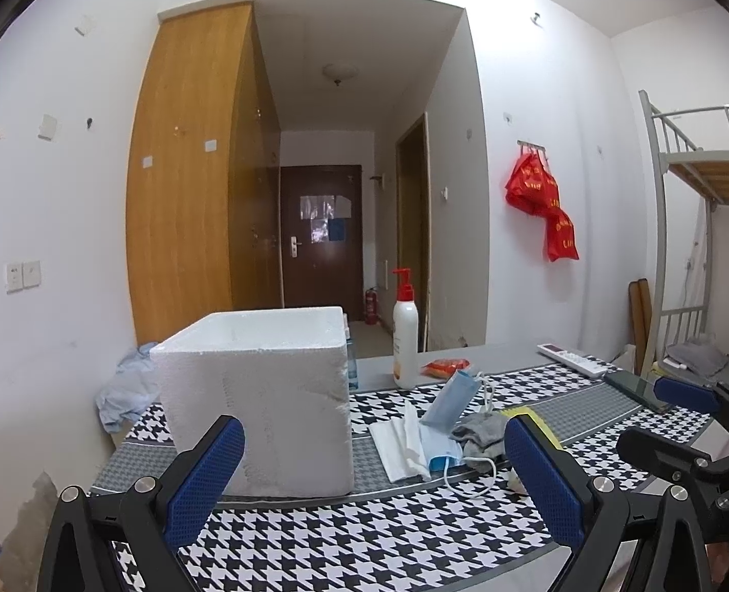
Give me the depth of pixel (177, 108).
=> ~120 cm.
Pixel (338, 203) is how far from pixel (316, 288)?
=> ~112 cm.
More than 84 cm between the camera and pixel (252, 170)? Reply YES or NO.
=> YES.
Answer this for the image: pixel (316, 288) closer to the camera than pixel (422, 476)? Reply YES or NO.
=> NO.
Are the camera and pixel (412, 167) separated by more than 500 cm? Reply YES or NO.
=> NO.
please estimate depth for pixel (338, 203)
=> ~388 cm.
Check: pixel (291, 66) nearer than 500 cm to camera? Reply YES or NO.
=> YES.
